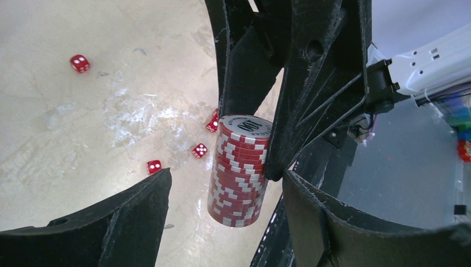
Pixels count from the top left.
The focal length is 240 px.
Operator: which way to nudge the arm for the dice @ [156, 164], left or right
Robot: left
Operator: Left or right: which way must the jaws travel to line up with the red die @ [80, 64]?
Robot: left
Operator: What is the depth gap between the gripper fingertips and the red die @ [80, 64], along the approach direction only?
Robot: roughly 20.4 centimetres
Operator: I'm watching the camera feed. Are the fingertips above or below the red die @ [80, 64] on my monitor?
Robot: below
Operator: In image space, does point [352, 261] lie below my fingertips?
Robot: yes
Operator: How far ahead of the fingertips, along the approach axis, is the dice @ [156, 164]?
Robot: roughly 10.9 centimetres
